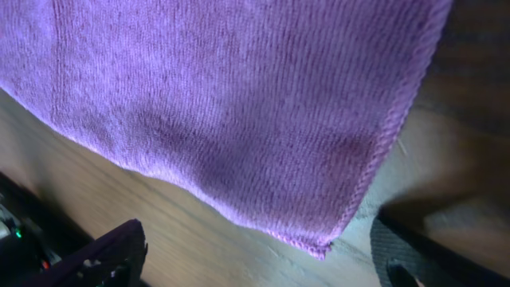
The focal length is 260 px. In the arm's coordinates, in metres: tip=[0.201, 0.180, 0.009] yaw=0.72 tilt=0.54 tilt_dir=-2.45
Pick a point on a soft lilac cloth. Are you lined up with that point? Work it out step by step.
Soft lilac cloth: pixel (237, 96)
Where the gripper would land: (266, 220)
Offset right in the picture ≈ -0.018 m
Offset up in the picture ≈ 0.046 m
Picture right, in the arm's axes = (cos(yaw), sin(yaw)) = (cos(0.72), sin(0.72)) = (0.752, 0.659)
Picture up, in the arm's axes = (-sin(yaw), cos(yaw)) = (-0.659, 0.752)
Move = offset right × picture right + offset up × picture up = -0.018 × (0.752, 0.659) + 0.046 × (-0.659, 0.752) = (-0.044, 0.023) m
Target = tip + move = (0.201, 0.180) + (-0.044, 0.023) = (0.157, 0.203) m
Distance to move = √((-0.044)² + 0.023²) = 0.050 m
Lined up (within 0.02 m)? 0.050 ≥ 0.02, so no
